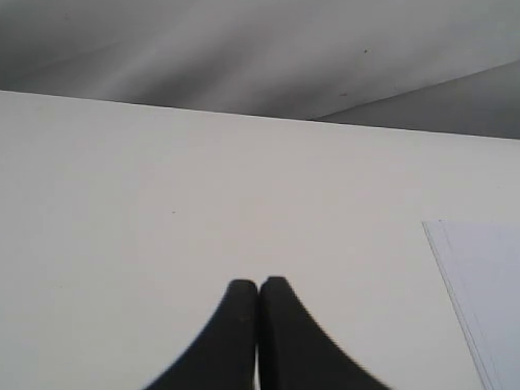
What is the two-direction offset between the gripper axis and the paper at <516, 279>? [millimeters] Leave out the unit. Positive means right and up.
[213, -139]
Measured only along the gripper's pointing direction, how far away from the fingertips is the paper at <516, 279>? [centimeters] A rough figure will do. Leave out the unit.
27
